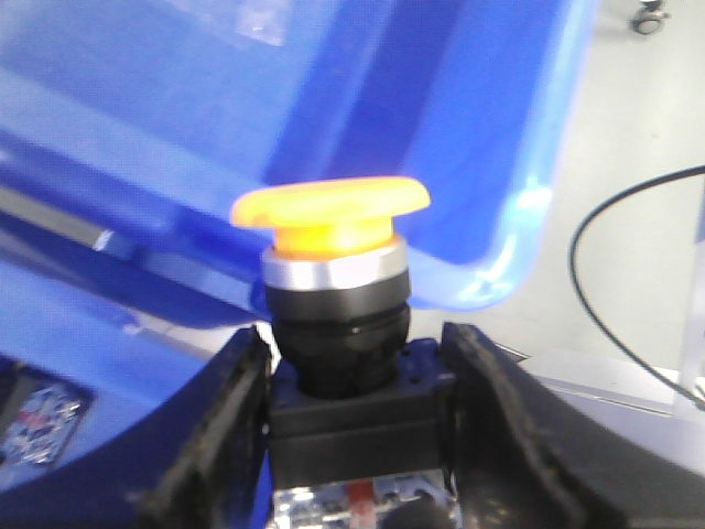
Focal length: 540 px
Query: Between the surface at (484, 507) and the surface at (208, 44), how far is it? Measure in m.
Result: 0.326 m.
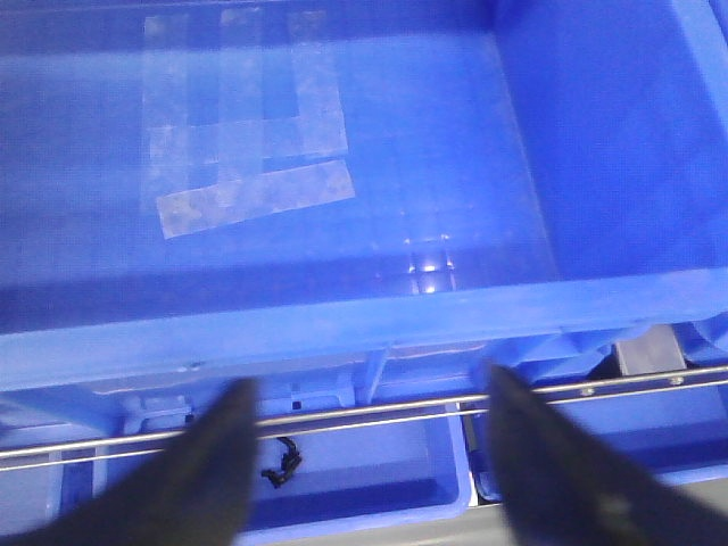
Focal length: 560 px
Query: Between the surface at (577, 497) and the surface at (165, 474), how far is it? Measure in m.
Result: 0.055 m.
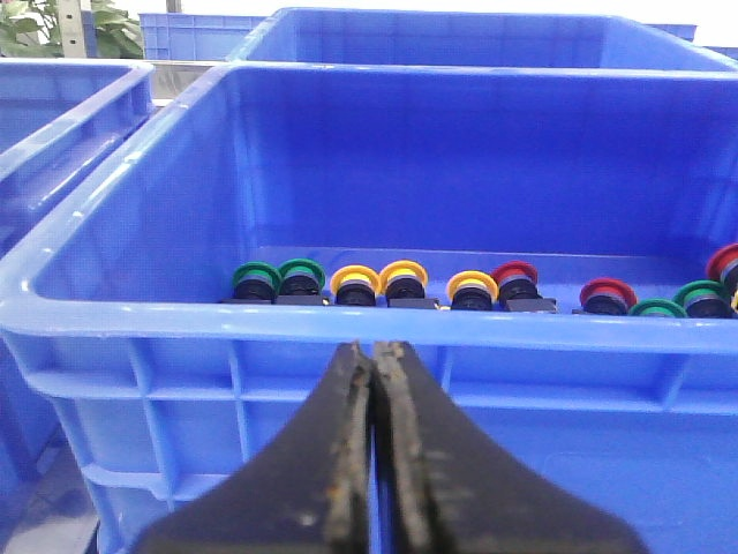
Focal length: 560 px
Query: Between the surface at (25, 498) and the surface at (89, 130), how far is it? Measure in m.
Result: 0.200 m.
